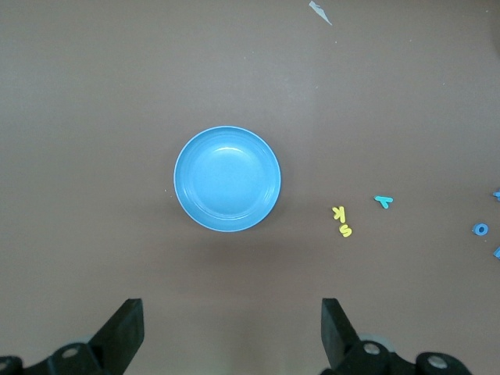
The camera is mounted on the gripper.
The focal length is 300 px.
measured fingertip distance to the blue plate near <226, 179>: 43 centimeters.
